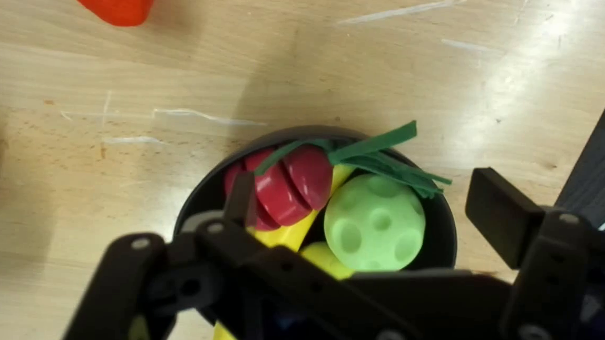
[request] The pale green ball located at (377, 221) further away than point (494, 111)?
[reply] no
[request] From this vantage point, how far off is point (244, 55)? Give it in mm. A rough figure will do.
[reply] 244
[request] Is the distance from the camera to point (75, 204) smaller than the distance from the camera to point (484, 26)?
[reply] no
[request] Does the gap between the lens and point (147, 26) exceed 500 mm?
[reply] no
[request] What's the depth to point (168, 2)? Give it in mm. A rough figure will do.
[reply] 231
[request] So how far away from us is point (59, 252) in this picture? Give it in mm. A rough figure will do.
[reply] 318
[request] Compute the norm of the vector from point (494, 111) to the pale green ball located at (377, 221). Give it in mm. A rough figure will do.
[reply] 117
